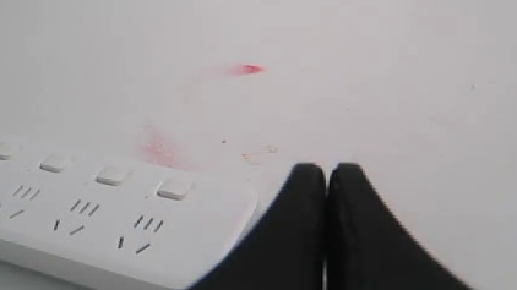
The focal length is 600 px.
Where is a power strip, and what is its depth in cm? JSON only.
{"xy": [130, 229], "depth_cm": 31.3}
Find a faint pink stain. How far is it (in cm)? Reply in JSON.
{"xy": [244, 69], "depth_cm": 48.0}
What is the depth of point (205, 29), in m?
0.539
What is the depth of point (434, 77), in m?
0.446
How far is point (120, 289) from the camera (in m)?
0.305
